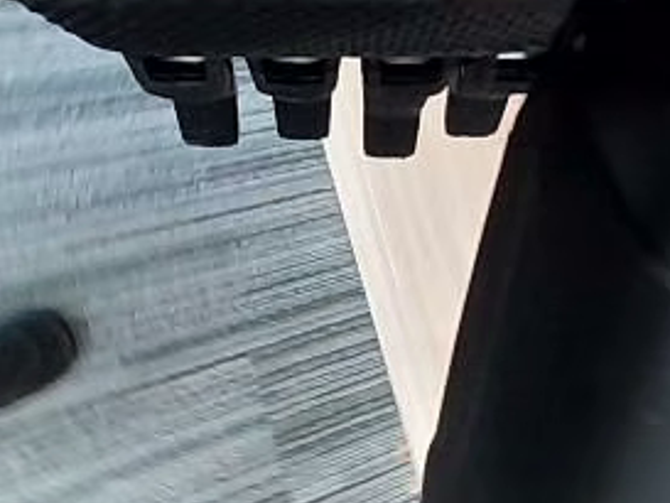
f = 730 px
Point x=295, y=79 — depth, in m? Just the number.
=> 0.115
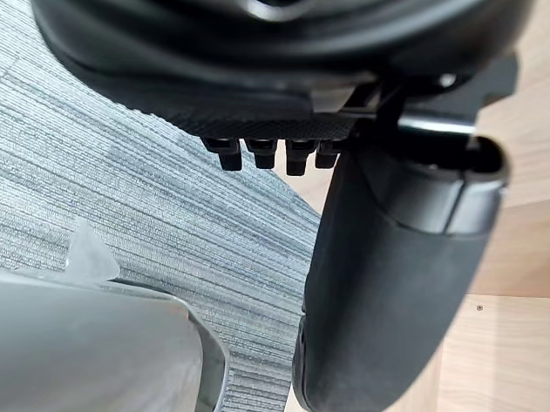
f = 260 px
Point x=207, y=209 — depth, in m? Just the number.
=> 0.474
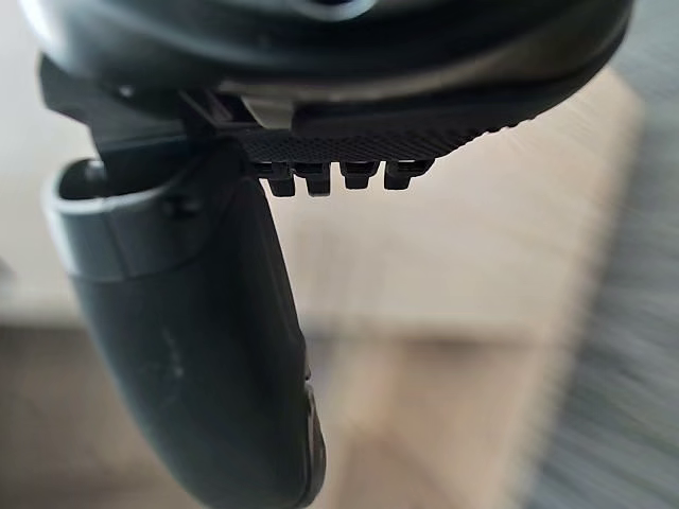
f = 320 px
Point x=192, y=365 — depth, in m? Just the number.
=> 0.055
